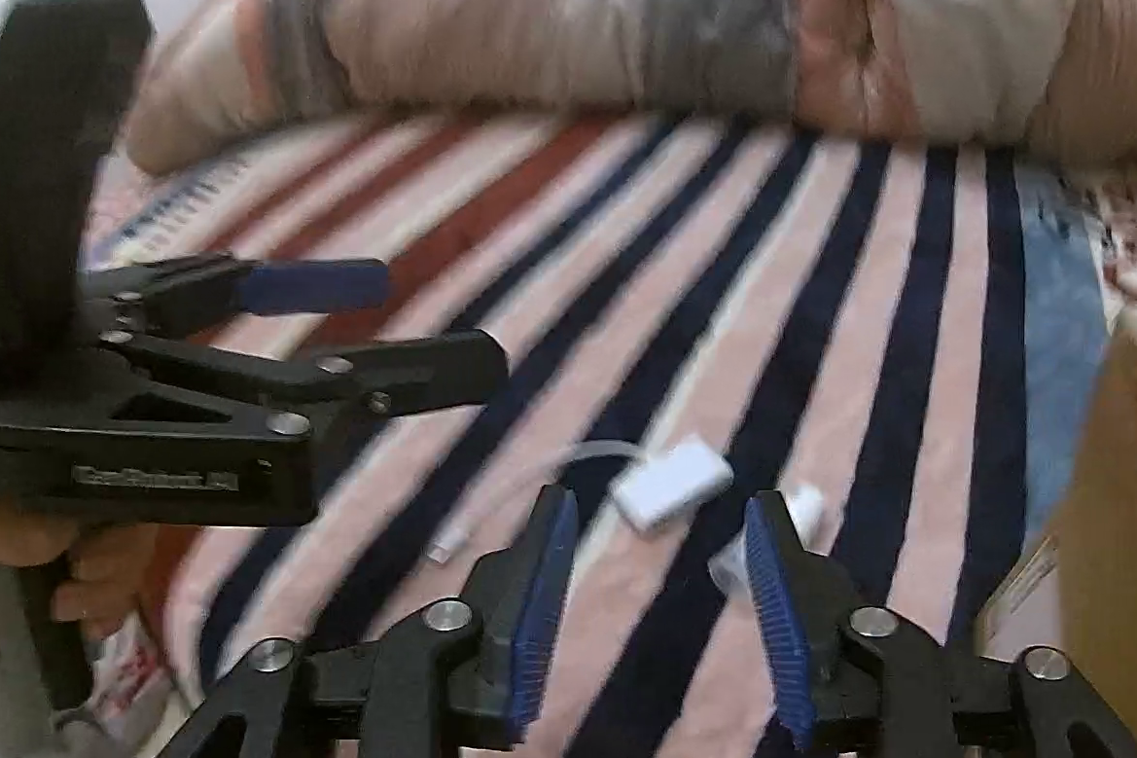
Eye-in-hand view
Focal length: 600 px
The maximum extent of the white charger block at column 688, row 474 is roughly 5 centimetres.
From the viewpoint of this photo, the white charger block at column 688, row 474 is 28 centimetres away.
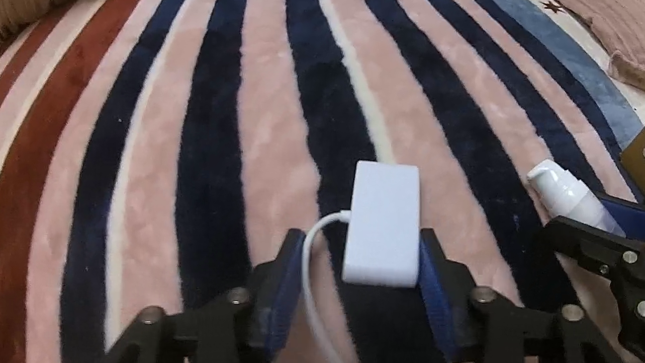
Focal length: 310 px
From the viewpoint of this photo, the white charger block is 12 centimetres away.
